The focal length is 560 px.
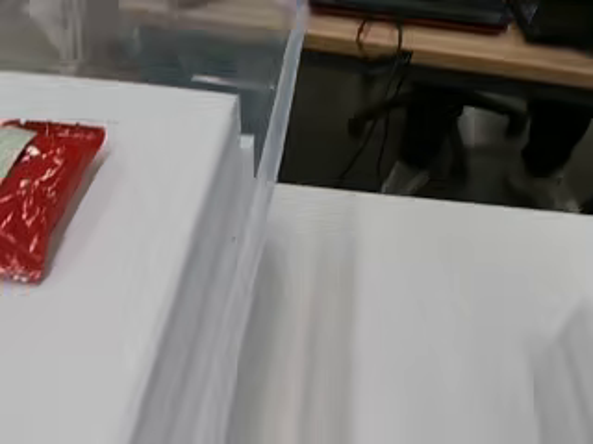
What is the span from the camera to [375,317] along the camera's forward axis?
47.9cm

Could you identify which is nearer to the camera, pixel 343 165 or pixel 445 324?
pixel 445 324

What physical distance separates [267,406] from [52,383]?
7.81 inches

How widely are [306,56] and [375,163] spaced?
97.7 centimetres

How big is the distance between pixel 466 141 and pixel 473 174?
18.6 centimetres

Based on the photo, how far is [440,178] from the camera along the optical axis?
6.181 ft

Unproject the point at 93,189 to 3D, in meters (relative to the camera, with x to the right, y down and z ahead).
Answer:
(-0.123, -0.020, 0.339)

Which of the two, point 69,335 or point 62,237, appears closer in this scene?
point 69,335

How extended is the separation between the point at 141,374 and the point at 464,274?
343 millimetres

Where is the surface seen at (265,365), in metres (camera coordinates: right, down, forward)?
(-0.026, 0.112, 0.441)

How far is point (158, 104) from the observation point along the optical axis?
0.405m

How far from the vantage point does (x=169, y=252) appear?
31.1 centimetres

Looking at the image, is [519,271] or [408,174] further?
[408,174]

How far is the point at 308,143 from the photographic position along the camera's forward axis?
6.665 ft

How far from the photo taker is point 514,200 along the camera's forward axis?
6.020 ft

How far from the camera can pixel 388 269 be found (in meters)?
0.517

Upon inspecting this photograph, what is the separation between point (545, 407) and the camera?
16.95 inches

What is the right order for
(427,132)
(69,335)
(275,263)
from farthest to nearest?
(427,132), (275,263), (69,335)

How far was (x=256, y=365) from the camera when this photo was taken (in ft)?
1.444

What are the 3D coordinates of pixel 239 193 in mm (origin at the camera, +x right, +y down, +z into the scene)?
(-46, -23, 439)

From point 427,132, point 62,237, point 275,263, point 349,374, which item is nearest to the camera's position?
point 62,237

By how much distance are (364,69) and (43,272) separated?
825 millimetres

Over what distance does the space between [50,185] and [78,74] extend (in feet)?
0.559
